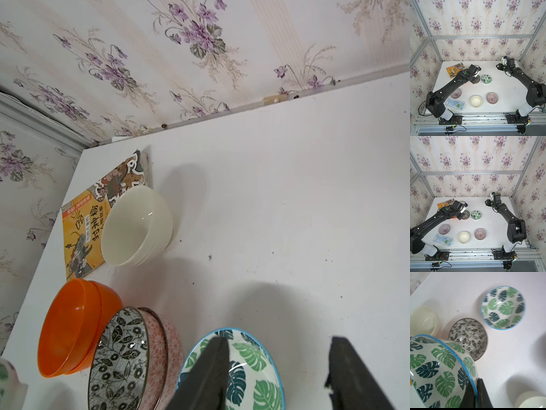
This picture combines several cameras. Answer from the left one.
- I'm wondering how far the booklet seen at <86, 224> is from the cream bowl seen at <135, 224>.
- 0.184 meters.
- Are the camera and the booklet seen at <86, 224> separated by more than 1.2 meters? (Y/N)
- N.
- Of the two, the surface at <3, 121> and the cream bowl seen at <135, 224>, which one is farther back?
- The surface at <3, 121>.
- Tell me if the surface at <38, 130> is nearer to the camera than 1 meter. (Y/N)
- Y.
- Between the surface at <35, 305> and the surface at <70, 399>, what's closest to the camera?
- The surface at <70, 399>.
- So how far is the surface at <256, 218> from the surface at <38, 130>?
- 0.643 meters.
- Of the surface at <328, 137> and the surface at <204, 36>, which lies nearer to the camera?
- The surface at <328, 137>.
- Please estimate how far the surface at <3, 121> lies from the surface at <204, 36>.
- 0.566 meters.
